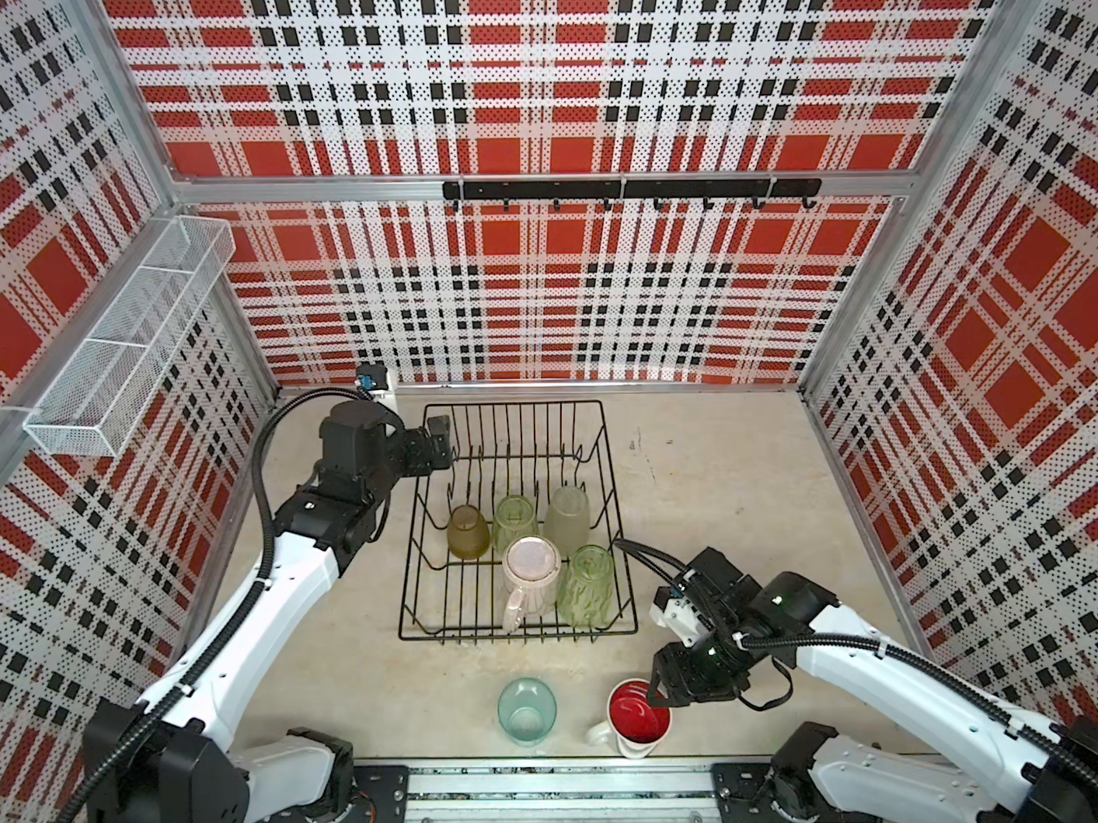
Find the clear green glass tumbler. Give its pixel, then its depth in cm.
(587, 582), 78.6 cm
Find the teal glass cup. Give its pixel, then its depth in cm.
(527, 708), 81.6 cm
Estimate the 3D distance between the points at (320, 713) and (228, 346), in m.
0.709
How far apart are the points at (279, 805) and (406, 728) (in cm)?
26.6
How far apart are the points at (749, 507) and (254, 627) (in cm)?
86.3
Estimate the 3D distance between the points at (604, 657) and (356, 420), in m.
0.546
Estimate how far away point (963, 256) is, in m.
0.849
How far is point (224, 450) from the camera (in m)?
1.110
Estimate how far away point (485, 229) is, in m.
0.997
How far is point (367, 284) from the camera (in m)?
1.085
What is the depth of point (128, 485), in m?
0.832
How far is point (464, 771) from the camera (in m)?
0.780
